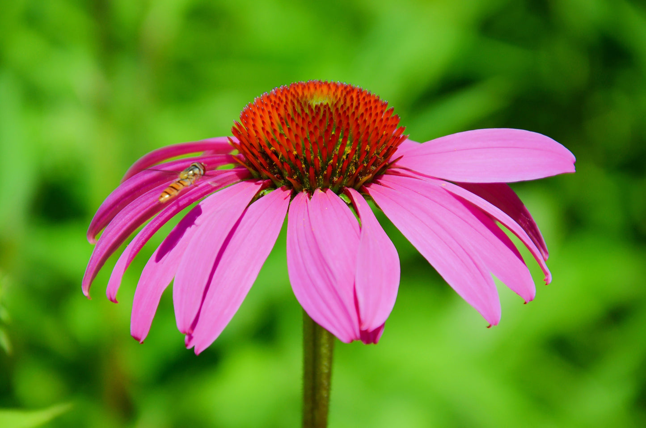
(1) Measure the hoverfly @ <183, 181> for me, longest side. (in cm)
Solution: 1.0
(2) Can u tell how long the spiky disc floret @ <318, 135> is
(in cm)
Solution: 3.2
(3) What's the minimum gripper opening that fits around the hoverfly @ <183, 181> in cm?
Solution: 0.3
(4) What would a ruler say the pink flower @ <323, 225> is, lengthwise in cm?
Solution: 8.1
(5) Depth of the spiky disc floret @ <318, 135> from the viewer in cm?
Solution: 13.5
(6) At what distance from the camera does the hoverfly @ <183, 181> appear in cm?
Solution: 12.8
